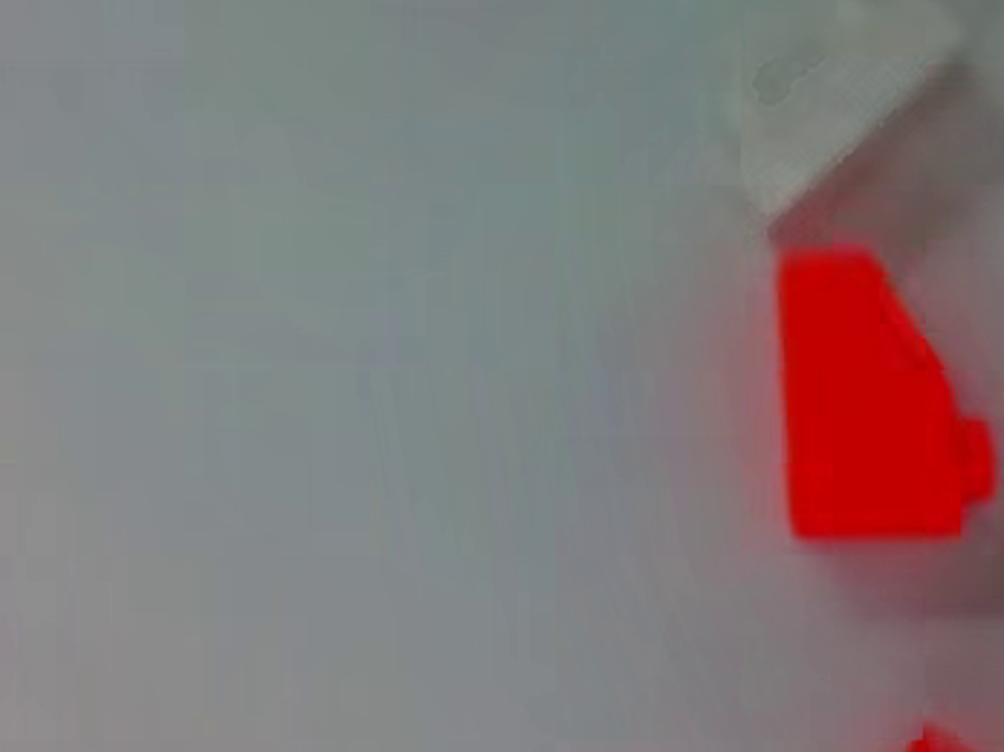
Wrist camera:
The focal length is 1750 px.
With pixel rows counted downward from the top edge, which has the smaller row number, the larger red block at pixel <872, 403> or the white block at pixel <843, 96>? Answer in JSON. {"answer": "the white block"}
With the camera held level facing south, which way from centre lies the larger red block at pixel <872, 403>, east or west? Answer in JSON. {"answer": "west"}
